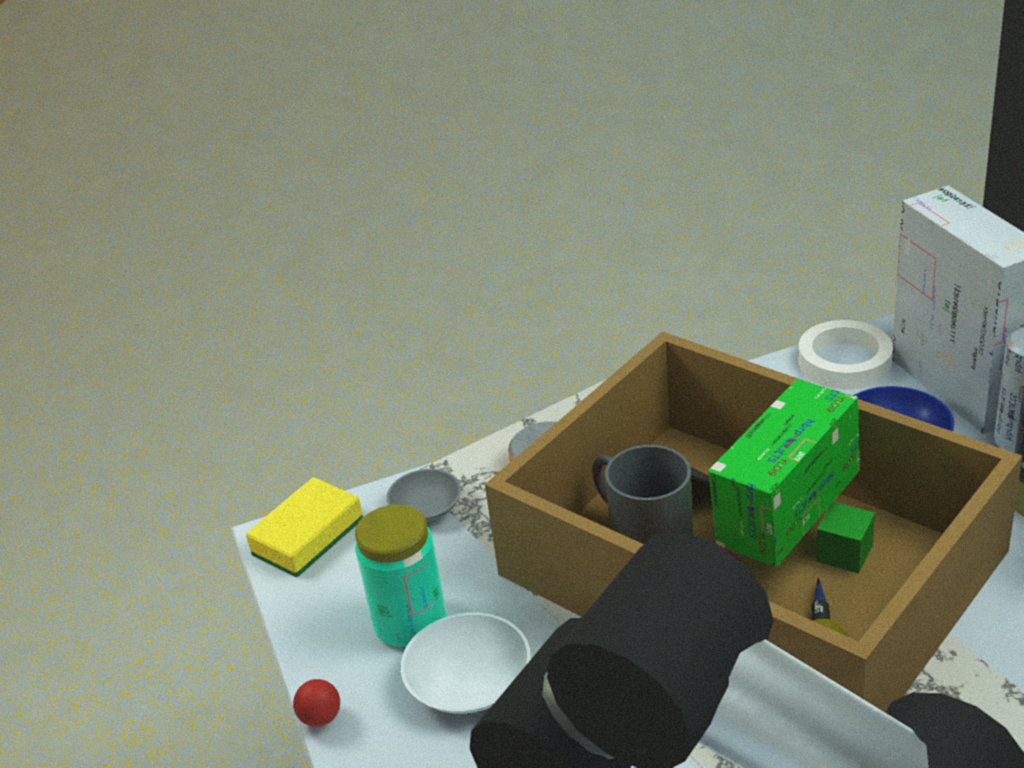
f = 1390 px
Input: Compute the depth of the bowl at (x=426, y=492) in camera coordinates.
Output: 1.51 m.
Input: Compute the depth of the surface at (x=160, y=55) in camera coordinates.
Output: 4.35 m.
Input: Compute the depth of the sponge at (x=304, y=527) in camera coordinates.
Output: 1.45 m.
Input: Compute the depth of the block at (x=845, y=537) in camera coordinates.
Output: 1.33 m.
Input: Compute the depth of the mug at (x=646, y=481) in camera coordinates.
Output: 1.42 m.
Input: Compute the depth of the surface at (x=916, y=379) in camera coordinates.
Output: 1.59 m.
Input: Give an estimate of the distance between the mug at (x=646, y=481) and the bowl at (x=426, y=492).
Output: 0.25 m.
